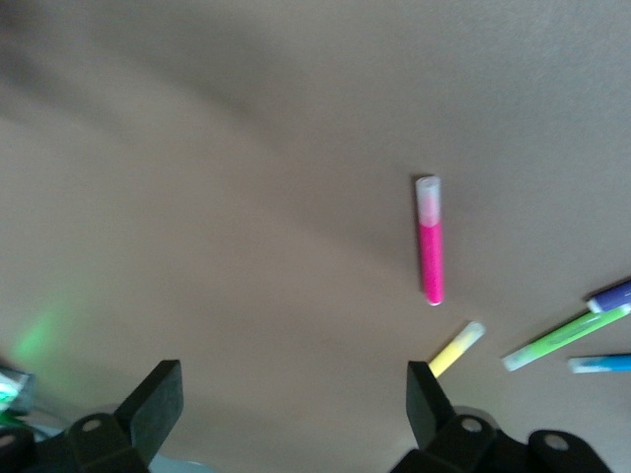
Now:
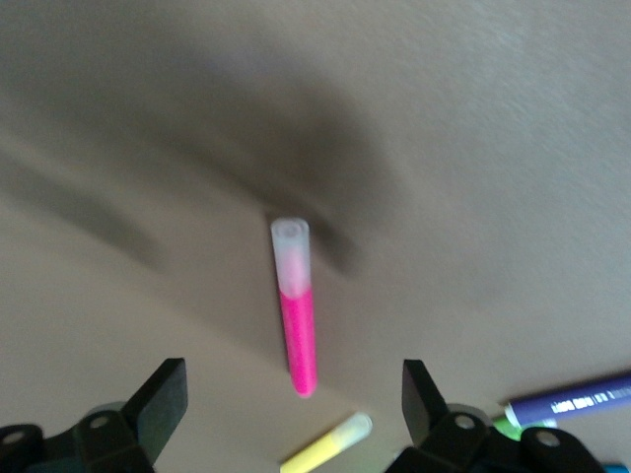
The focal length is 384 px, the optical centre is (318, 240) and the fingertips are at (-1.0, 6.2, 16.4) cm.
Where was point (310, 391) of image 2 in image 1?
[439, 300]
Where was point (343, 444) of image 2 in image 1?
[463, 348]
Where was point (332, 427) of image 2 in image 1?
[453, 336]
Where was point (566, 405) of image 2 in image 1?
out of view
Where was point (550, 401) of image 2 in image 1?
[624, 290]
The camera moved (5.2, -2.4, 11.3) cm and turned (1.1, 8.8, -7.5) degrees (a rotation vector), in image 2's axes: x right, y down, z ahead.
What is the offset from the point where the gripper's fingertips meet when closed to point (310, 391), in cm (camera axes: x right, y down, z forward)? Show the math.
Match in image 1: (439, 300)
Lens distortion: small
Without the rotation = (439, 300) rotated by (-1.1, -8.8, 7.5) degrees = (368, 316)
Parallax in y = 316 - 391 = -75 px
Pixels from centre = 316 - 240 = 76 px
Depth = (focal length × move down - pixels from centre × move ahead) / parallax = (384 × (-2.4) - 76 × 11.3) / (-75) = (-921.6 - 858.8) / (-75) = -1780.4 / (-75) = 23.7 cm
Right of the camera = (x - centre x) × depth / focal length = (310 - 318) × 23.7 / 384 = -0.5 cm
Down from the camera = (y - centre y) × depth / focal length = (391 - 240) × 23.7 / 384 = 9.3 cm
Offset = (right, down, depth) - fingertips = (-0.5, 9.3, 23.7) - (-1.0, 6.2, 16.4) = (0.5, 3.1, 7.3) cm
Between the fingers? no
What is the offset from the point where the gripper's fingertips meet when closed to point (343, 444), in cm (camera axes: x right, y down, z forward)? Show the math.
Match in image 1: (463, 348)
Lens distortion: small
Without the rotation = (463, 348) rotated by (-1.1, -8.8, 7.5) degrees = (385, 365)
Parallax in y = 365 - 444 = -79 px
Pixels from centre = 365 - 240 = 125 px
Depth = (focal length × move down - pixels from centre × move ahead) / parallax = (384 × (-2.4) - 125 × 11.3) / (-79) = (-921.6 - 1412.5) / (-79) = -2334.1 / (-79) = 29.5 cm
Right of the camera ≈ 2.0 cm
Down from the camera ≈ 15.9 cm
Offset = (right, down, depth) - fingertips = (2.0, 15.9, 29.5) - (-1.0, 6.2, 16.4) = (3.0, 9.7, 13.1) cm
Between the fingers? no
